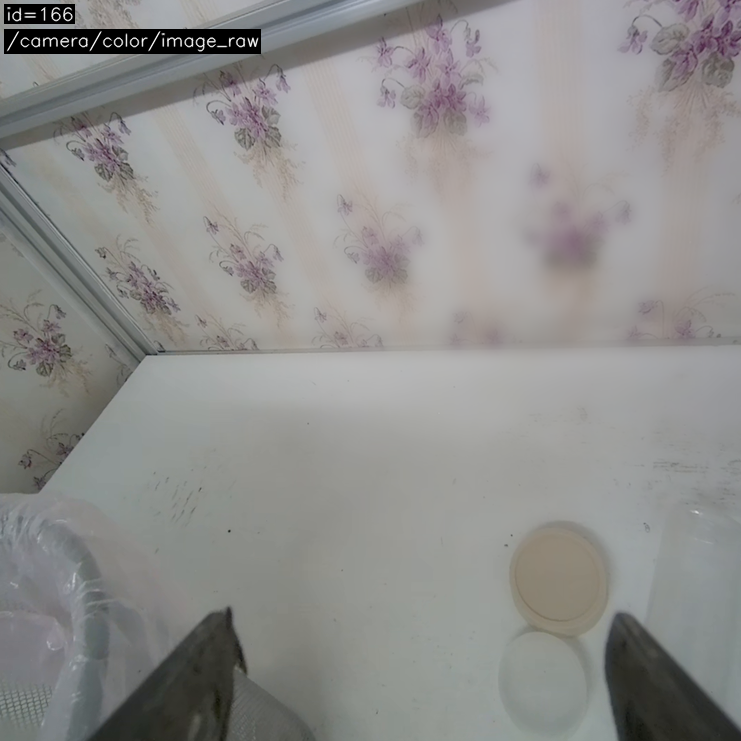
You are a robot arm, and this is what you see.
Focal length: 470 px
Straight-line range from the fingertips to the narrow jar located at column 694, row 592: 14.8 in.
